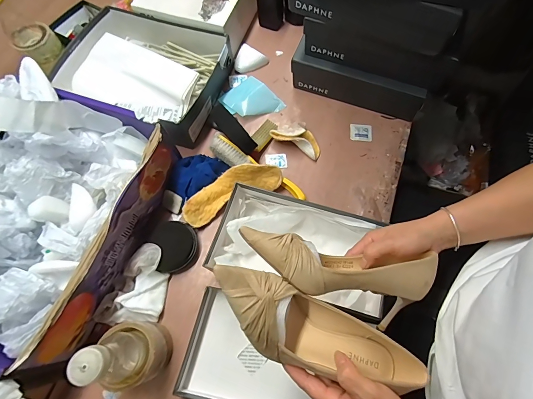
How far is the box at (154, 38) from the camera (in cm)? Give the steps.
Opposite edges: (76, 38), (218, 99)
Physical size ≈ 34.9 cm
Apparent size = √((218 − 76)² + (99 − 38)²) = 155 px
Focal length ≈ 310 px
Depth = focal length × physical size ÷ apparent size = 310 × 34.9 ÷ 155 = 69.8 cm
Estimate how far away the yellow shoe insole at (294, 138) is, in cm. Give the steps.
Opposite edges: (270, 130), (319, 156)
Physical size ≈ 12.0 cm
Apparent size = √((319 − 270)² + (156 − 130)²) = 55 px
Depth = focal length × physical size ÷ apparent size = 310 × 12.0 ÷ 55 = 67.6 cm
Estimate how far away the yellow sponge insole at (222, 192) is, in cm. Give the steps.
Opposite edges: (181, 217), (278, 168)
Physical size ≈ 21.3 cm
Apparent size = √((278 − 181)² + (217 − 168)²) = 109 px
Depth = focal length × physical size ÷ apparent size = 310 × 21.3 ÷ 109 = 60.6 cm
